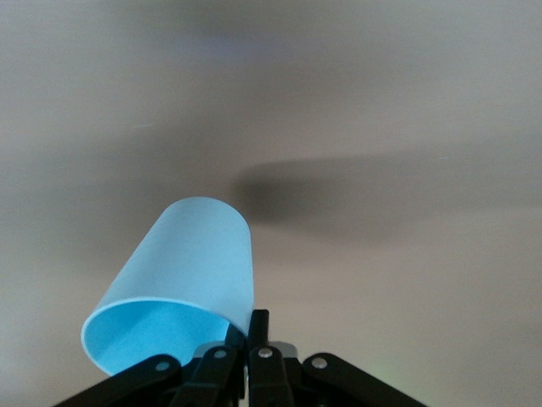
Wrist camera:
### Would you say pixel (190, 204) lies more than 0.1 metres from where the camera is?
Yes.

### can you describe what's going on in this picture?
a light blue cup is at the black gripper's fingers, tilted so its open end points down and to the left. behind it is a plain, blurry greyish-beige surface with soft shadows on it.

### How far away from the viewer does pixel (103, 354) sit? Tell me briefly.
Pixel (103, 354) lies at roughly 0.153 metres from the camera.

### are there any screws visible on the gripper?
yes, a few of them

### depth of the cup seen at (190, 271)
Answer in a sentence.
The picture puts the cup seen at (190, 271) at a depth of 0.138 metres.

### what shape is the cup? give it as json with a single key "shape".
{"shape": "tapered cylinder"}

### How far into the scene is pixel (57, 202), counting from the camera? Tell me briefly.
The camera is separated from pixel (57, 202) by 0.268 metres.

